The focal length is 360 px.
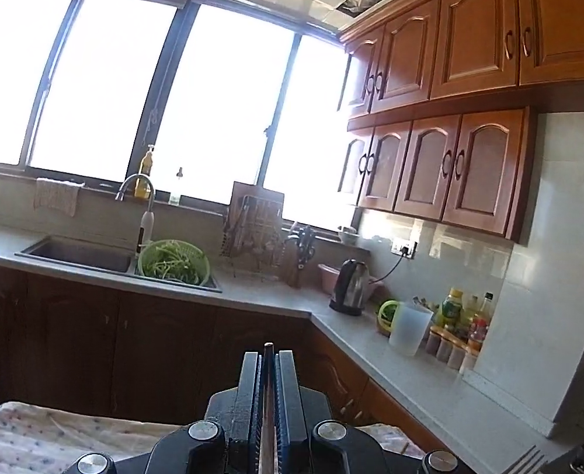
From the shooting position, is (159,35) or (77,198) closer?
(77,198)

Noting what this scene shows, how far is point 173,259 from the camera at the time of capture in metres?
1.438

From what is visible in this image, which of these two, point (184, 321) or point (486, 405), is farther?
point (184, 321)

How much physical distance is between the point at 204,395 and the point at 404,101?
141.9 cm

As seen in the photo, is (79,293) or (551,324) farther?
(79,293)

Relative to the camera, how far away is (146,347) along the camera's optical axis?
1179 millimetres

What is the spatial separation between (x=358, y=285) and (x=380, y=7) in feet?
4.485

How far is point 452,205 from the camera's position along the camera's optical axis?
1.166 m

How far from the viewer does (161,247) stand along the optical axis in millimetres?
1464

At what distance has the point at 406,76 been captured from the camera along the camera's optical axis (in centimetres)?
135.0

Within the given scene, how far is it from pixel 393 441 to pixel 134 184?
1543 millimetres

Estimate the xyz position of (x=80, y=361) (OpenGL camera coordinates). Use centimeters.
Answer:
(-76.6, -44.4, -109.3)

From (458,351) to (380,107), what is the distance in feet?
3.444

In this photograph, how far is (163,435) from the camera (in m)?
0.492

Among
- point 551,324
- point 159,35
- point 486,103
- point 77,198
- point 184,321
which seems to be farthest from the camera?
point 159,35

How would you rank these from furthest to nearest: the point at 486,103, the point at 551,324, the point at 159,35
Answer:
the point at 159,35 > the point at 486,103 > the point at 551,324

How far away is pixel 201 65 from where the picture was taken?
180.5cm

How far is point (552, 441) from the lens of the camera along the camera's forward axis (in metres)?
0.631

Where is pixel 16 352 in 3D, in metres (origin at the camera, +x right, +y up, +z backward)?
(-1.013, -0.407, -0.990)

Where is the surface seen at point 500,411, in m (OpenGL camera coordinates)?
(0.587, -0.459, -0.787)

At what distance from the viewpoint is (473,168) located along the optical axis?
1112 millimetres

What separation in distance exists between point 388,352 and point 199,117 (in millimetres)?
1500

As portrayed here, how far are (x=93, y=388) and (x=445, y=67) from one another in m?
1.770
